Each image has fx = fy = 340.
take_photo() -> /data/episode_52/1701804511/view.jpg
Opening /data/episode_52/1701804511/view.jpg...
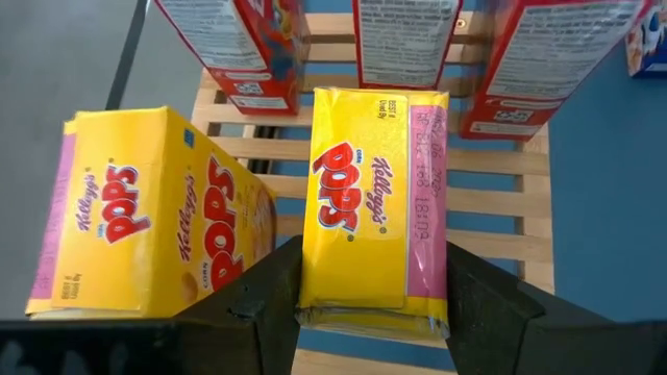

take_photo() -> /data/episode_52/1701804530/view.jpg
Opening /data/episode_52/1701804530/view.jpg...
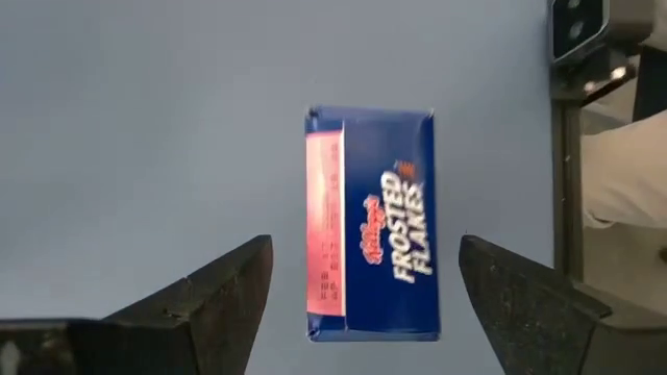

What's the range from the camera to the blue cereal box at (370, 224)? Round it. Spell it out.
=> Ten centimetres
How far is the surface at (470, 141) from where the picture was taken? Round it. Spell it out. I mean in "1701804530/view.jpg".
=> Twenty-two centimetres
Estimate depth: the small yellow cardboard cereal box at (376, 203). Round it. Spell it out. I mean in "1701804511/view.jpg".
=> Nine centimetres
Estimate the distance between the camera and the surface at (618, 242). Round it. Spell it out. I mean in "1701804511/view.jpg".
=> Thirty-four centimetres
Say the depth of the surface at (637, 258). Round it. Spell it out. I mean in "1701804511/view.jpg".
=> Thirty-four centimetres
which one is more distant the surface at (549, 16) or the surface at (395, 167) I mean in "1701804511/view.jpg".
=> The surface at (549, 16)
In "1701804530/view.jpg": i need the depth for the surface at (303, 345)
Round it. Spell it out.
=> Twenty-two centimetres
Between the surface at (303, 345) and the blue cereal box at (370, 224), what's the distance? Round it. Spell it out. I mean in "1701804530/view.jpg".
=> Fifteen centimetres
